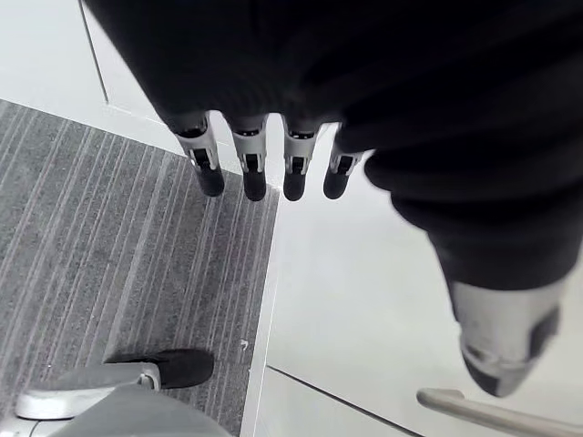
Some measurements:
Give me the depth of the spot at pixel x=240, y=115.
79mm.

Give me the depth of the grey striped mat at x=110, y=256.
559mm.

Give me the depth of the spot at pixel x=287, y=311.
534mm.

